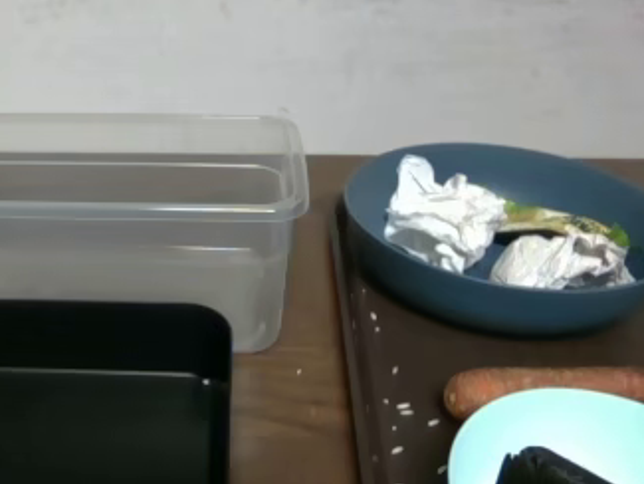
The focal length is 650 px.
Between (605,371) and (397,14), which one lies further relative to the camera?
(397,14)

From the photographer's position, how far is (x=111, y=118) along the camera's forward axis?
1.343ft

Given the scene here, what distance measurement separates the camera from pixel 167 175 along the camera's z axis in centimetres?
42.4

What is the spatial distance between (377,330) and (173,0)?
1.115ft

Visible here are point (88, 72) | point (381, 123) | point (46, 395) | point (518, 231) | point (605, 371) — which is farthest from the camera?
point (381, 123)

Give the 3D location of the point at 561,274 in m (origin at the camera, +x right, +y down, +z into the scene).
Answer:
(0.132, 0.019, 0.389)

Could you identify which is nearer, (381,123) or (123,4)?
(123,4)

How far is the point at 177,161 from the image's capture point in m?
0.420

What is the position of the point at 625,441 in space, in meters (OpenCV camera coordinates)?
(0.122, 0.082, 0.286)

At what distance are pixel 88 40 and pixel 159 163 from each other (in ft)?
0.676

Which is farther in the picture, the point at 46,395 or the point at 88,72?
the point at 88,72

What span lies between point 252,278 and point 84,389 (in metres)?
0.107

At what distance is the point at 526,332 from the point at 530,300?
0.032 metres

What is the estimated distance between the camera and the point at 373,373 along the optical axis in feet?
1.173

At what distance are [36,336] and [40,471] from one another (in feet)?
0.266

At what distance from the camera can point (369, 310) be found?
40.6cm

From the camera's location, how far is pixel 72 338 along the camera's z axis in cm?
33.1

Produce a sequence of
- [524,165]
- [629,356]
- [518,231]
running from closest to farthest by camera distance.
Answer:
[629,356] < [518,231] < [524,165]

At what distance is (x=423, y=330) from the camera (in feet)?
1.295

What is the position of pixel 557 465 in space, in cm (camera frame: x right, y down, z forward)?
(3.1, 3.0, 9.3)

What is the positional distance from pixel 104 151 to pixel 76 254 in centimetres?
12.3

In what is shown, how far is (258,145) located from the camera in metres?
0.416

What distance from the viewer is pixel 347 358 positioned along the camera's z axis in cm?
36.1
